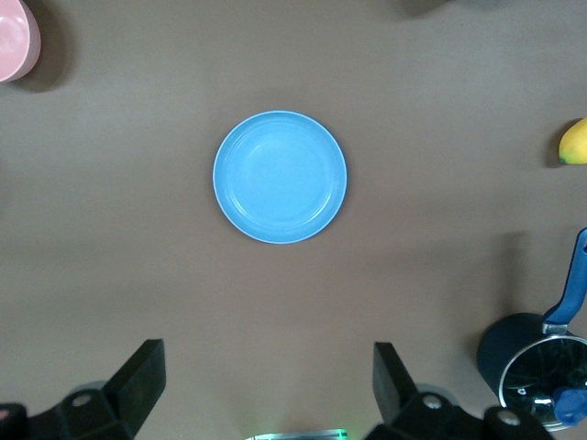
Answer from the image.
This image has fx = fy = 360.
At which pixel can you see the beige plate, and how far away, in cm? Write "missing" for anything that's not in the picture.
missing
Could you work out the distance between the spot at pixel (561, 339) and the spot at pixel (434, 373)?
Straight line: 20.7 centimetres.
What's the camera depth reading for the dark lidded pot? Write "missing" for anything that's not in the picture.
56.8 centimetres from the camera.
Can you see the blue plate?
Yes.
